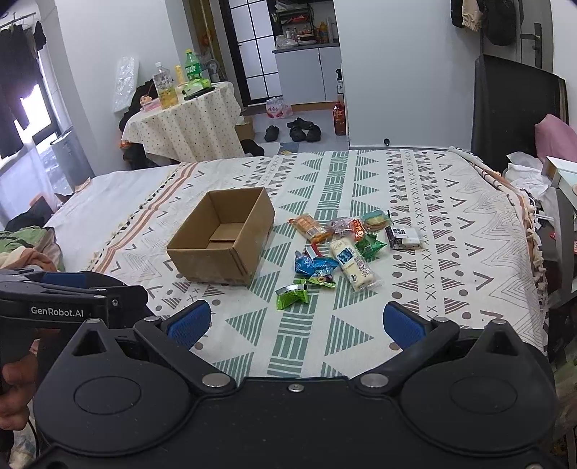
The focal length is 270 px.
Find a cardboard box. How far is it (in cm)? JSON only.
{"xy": [237, 240], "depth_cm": 43.6}
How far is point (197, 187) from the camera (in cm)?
85.7
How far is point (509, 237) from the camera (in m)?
0.416
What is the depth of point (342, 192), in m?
0.678
